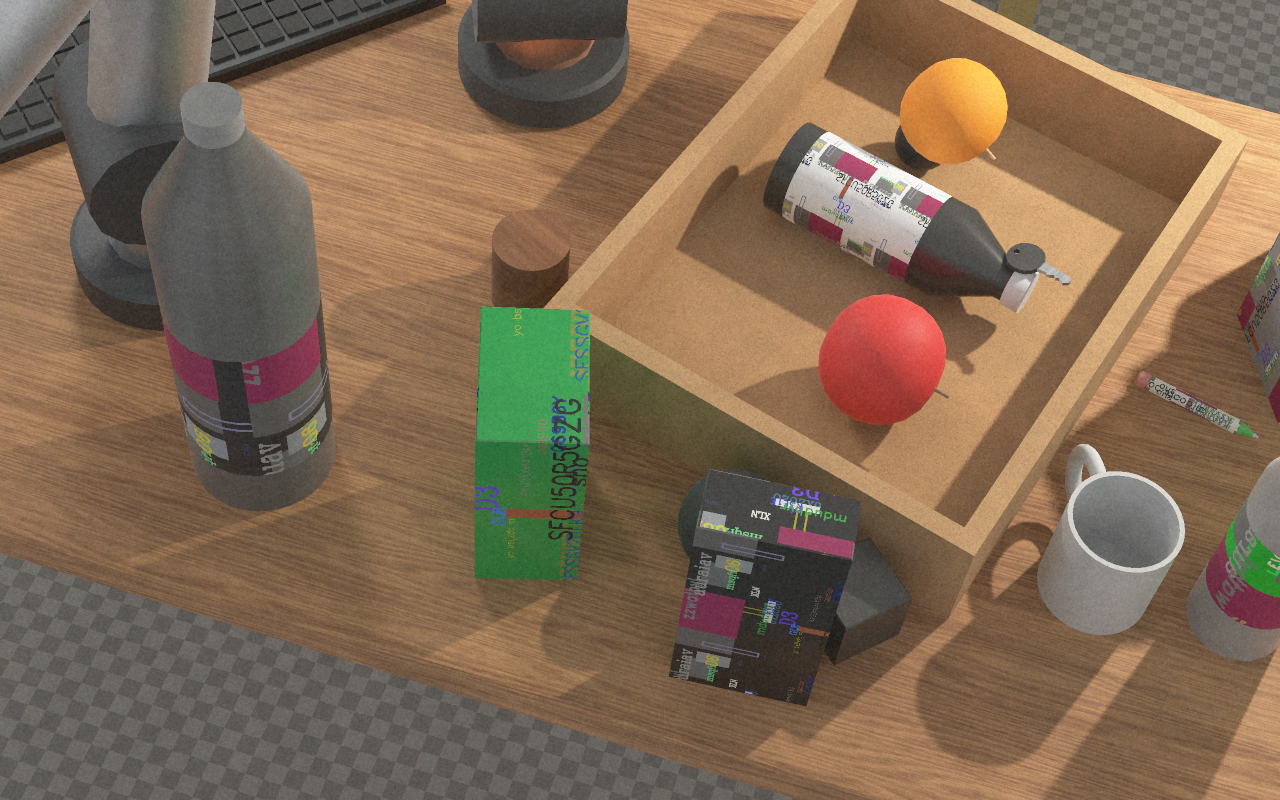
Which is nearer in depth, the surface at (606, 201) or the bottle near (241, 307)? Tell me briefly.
It looks like the bottle near (241, 307) is nearer.
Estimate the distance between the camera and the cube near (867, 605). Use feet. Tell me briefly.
Roughly 3.8 ft from the viewpoint.
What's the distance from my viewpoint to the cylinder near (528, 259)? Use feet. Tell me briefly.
The cylinder near (528, 259) sits about 4.1 ft away.
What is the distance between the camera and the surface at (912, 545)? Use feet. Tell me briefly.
Looks like 3.8 ft.
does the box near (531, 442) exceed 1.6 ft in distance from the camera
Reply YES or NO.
YES.
